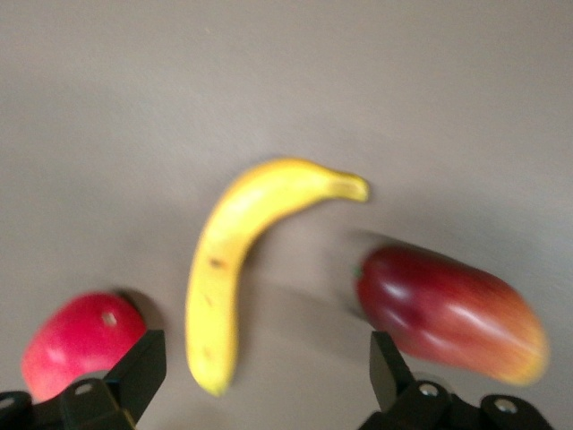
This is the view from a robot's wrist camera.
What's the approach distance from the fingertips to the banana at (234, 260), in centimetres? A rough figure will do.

7 centimetres

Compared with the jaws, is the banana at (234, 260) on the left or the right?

left

